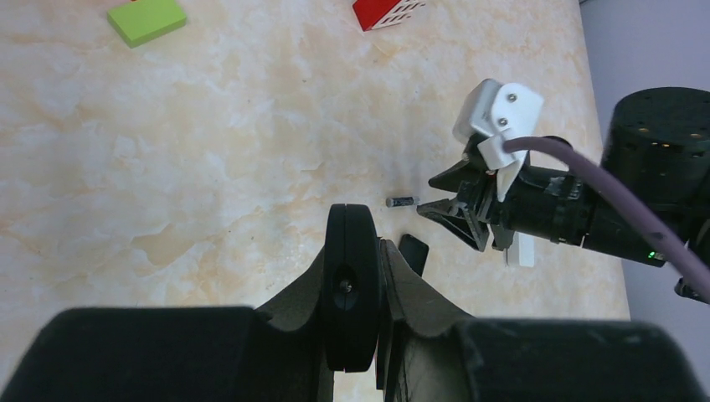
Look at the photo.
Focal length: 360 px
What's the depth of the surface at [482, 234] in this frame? ~12.5 inches
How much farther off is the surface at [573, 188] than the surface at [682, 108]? ~2.7 inches
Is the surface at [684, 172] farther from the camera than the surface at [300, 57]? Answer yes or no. no
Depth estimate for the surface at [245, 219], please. ~12.3 inches
